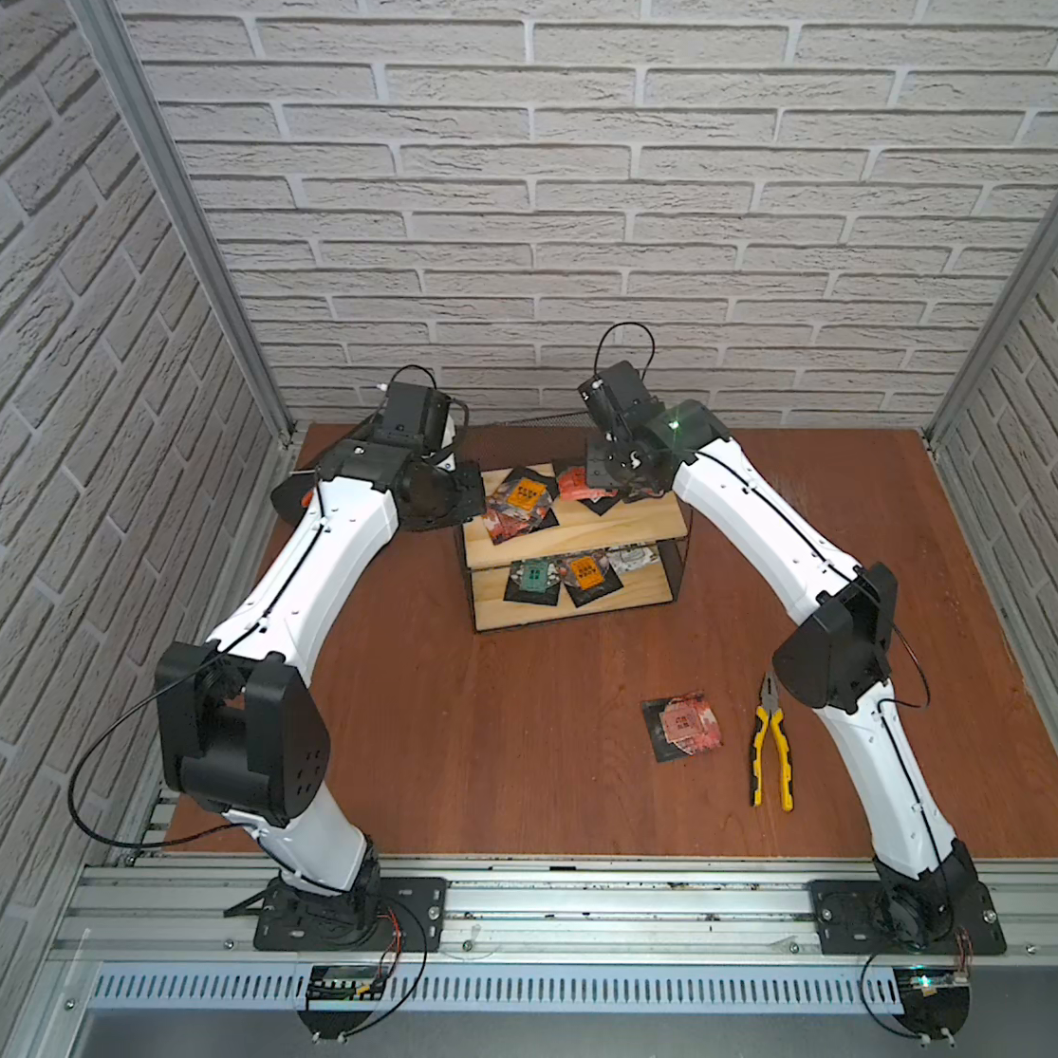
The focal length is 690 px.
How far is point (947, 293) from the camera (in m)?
1.057
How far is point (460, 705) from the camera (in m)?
0.916
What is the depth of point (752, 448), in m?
1.218
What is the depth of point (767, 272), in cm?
102.9
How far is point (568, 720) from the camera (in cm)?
89.9
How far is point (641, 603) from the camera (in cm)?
101.6
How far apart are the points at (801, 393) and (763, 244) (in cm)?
30.8
